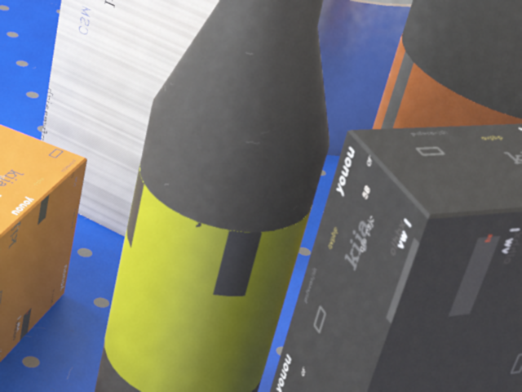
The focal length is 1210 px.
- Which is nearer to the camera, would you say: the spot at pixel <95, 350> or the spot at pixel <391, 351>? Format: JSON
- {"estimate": "spot at pixel <391, 351>"}
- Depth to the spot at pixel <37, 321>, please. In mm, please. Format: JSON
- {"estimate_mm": 504}
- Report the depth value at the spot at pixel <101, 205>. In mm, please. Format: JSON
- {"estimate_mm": 571}
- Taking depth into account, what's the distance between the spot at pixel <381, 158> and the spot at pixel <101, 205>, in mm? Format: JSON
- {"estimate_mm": 277}
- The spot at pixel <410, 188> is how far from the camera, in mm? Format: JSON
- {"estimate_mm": 306}
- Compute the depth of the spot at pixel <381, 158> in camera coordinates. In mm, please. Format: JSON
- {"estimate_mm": 316}
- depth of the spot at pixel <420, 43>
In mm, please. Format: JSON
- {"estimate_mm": 425}
